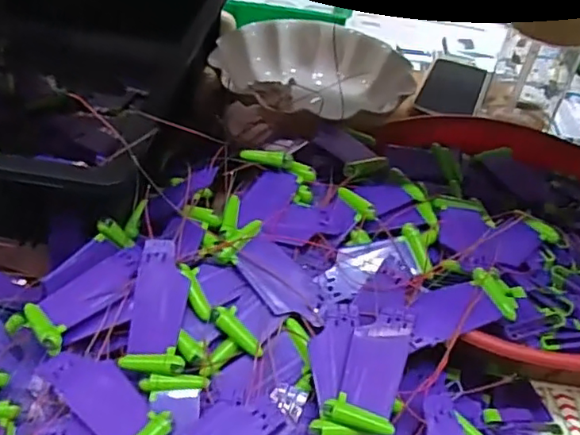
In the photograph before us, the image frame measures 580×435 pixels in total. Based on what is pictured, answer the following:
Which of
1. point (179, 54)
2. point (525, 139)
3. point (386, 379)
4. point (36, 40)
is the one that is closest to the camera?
point (386, 379)

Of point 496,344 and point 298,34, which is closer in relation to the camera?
point 496,344

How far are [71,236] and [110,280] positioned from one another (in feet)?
0.236

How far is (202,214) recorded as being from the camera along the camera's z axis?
0.432m

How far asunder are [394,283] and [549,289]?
143mm

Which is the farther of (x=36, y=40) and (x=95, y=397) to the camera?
(x=36, y=40)

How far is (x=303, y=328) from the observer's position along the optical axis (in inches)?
15.71

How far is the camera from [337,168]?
1.587 ft

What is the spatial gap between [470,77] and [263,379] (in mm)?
592

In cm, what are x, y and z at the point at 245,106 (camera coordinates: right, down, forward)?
(-4.2, -10.5, 54.6)

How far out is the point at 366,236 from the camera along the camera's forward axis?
1.436 feet

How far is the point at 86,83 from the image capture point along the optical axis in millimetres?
630

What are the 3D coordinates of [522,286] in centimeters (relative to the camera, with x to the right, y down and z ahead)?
(18.3, 5.5, 45.2)

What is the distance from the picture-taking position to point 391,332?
38.5 centimetres

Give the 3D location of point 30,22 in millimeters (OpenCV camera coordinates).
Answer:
(-331, -248, 733)

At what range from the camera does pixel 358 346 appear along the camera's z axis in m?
0.380

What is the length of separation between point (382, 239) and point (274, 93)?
27.1cm

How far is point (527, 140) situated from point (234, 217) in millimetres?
372

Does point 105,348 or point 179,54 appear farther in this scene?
point 179,54

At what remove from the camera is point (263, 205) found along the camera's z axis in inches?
17.70

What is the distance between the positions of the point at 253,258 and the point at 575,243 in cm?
28.8

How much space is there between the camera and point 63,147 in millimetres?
563

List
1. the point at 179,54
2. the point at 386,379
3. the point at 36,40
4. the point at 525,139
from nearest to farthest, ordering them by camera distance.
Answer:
the point at 386,379, the point at 179,54, the point at 525,139, the point at 36,40
